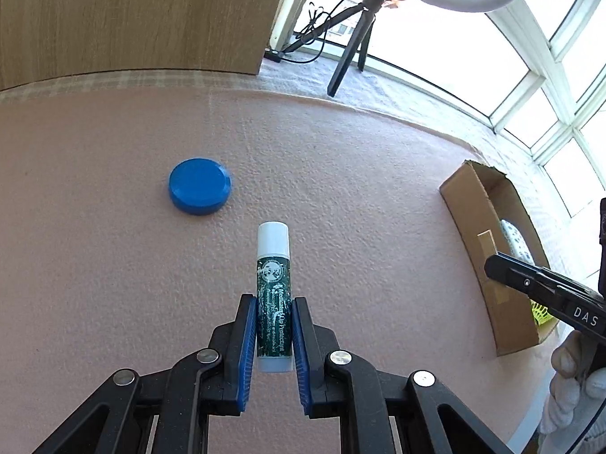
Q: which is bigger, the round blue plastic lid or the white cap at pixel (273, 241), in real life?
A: The round blue plastic lid.
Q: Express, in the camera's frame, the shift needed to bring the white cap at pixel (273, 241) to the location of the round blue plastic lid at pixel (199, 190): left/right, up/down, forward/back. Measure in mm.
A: Left: 56 mm, then up: 35 mm, then forward: 71 mm.
